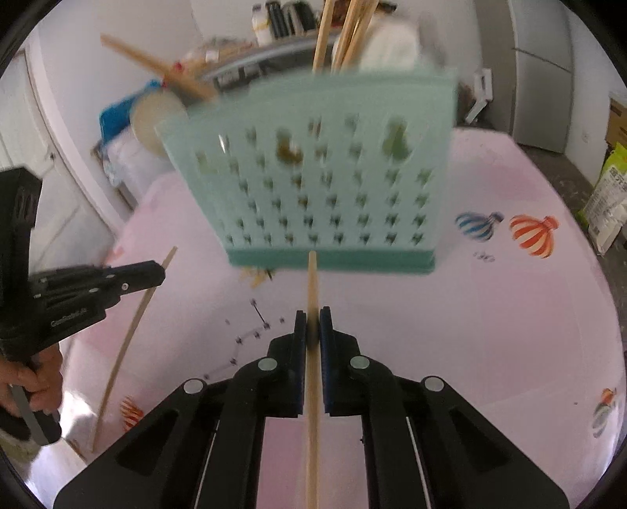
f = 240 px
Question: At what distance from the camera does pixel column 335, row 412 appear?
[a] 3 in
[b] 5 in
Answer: a

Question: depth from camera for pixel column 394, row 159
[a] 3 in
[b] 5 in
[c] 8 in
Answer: b

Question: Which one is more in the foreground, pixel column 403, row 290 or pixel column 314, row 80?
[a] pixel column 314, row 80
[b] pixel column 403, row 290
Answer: a

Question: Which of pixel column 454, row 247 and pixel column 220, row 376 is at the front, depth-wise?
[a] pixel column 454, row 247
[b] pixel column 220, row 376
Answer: b

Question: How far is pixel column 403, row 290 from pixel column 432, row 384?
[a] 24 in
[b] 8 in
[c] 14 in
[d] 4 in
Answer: d

